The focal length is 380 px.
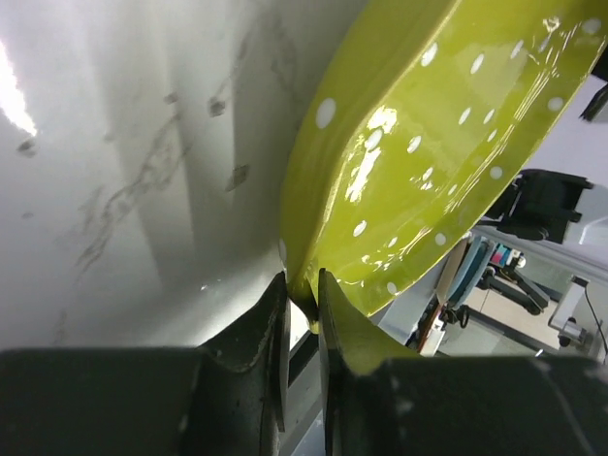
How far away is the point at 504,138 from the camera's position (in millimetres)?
228

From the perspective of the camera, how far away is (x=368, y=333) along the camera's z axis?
84 millimetres

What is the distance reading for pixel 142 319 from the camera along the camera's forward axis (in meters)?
0.107

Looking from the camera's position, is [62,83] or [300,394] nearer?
[62,83]

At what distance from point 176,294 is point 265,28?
8.0 cm

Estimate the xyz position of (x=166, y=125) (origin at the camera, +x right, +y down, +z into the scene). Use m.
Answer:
(-0.031, -0.023, 0.087)

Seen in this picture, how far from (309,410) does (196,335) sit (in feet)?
0.729

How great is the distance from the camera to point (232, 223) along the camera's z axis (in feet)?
0.409

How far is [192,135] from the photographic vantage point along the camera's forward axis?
0.311ft

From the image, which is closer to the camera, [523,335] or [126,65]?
[126,65]

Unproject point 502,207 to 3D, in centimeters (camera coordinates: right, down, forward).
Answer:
(26.8, -2.8, 50.6)

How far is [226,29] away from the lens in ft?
0.295

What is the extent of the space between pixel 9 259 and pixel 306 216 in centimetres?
6.8

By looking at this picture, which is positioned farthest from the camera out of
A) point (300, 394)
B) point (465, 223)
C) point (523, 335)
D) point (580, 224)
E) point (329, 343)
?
point (523, 335)

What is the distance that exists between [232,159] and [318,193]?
0.092 ft

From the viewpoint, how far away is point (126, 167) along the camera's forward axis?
0.083 meters

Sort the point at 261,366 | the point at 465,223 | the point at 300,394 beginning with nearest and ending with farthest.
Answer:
the point at 261,366, the point at 465,223, the point at 300,394

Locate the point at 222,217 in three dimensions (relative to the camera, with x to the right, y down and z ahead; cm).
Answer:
(-2.5, -0.3, 11.9)

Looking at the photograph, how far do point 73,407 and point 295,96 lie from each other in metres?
0.111

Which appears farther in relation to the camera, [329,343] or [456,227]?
[456,227]

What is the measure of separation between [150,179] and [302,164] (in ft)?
0.132

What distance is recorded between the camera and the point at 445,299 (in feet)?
3.056

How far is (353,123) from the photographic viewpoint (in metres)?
0.094
